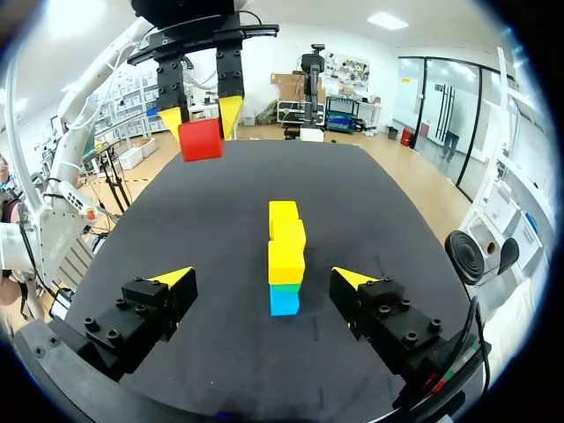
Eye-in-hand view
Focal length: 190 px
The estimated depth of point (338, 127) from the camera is 3555 mm.
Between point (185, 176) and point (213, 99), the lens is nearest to point (185, 176).
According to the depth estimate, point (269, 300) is 203 mm from the camera.
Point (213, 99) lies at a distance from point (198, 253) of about 2534 mm.
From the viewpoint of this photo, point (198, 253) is 259 mm away.
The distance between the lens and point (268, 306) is 199 mm.
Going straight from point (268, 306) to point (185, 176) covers 384 mm.
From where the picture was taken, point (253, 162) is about 503 mm away.
